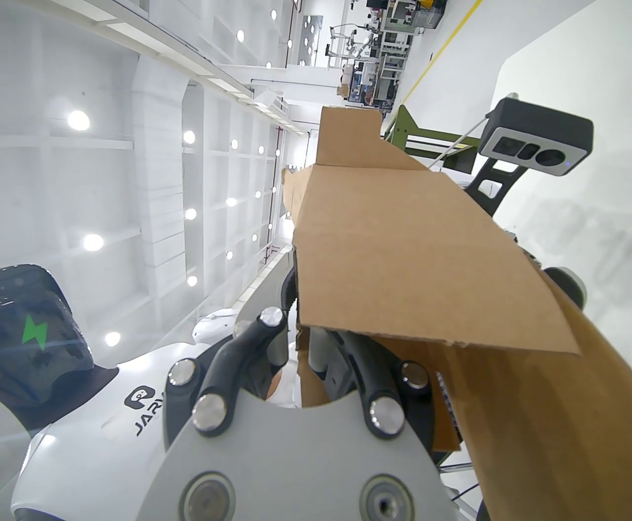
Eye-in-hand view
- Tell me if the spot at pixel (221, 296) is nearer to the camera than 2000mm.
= No
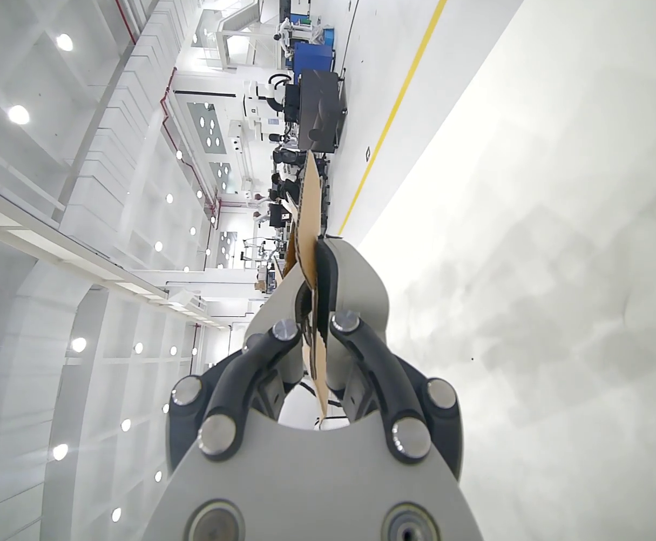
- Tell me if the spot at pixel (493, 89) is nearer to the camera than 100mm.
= No
